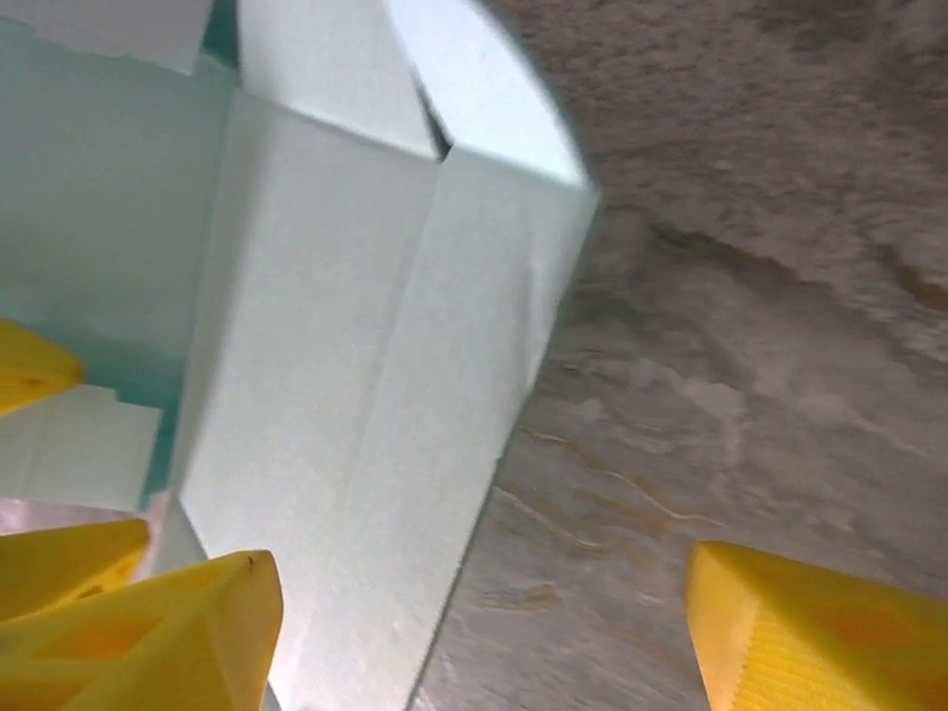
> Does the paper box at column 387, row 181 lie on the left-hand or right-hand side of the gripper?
Left
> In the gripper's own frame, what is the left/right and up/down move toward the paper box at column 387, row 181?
Left by 2.5 centimeters, then up by 4.8 centimeters
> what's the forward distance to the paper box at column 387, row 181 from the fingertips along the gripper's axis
9.3 centimeters
